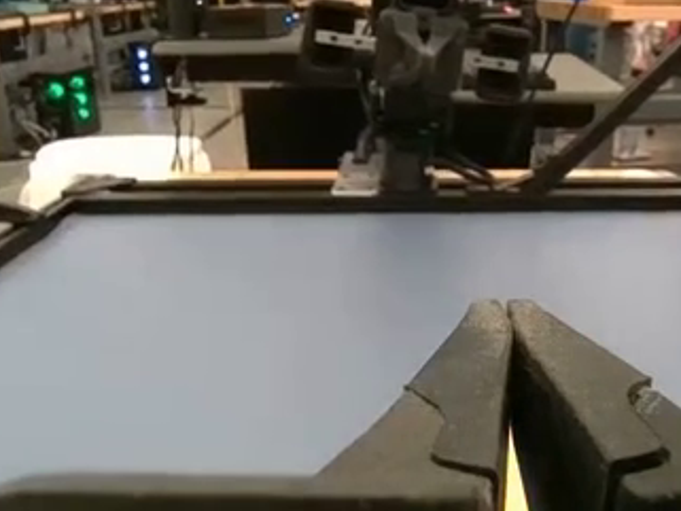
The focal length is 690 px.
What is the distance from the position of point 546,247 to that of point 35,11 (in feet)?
13.83

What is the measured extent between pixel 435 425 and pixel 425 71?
53.3 cm

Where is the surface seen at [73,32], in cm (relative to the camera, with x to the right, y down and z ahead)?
(-167.4, -142.4, 460.6)

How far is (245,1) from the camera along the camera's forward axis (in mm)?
1266

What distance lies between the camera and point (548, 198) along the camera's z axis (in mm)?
733

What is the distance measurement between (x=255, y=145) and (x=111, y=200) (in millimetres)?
547

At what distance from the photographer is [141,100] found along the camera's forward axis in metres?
4.87

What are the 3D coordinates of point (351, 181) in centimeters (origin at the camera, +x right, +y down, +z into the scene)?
(1.5, -8.5, 78.8)

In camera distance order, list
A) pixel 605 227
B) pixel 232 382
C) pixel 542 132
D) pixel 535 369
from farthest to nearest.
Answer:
1. pixel 542 132
2. pixel 605 227
3. pixel 232 382
4. pixel 535 369

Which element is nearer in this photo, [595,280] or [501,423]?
[501,423]

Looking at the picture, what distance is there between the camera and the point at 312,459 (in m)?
0.40

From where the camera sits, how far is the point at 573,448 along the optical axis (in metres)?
0.07

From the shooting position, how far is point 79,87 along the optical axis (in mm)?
4377

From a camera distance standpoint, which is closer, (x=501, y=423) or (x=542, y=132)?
(x=501, y=423)

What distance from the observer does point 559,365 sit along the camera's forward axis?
0.265 feet

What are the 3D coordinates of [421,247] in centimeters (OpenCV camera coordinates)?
(8.2, -0.9, 67.5)

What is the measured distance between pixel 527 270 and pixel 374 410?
0.24 m

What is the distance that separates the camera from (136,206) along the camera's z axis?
0.82 m

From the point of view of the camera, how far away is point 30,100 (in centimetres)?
441.6

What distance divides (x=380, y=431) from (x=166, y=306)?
1.803ft

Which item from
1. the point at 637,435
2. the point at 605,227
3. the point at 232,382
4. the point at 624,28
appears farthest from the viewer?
the point at 624,28

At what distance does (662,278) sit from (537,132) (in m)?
0.64

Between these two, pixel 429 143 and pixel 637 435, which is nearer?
pixel 637 435
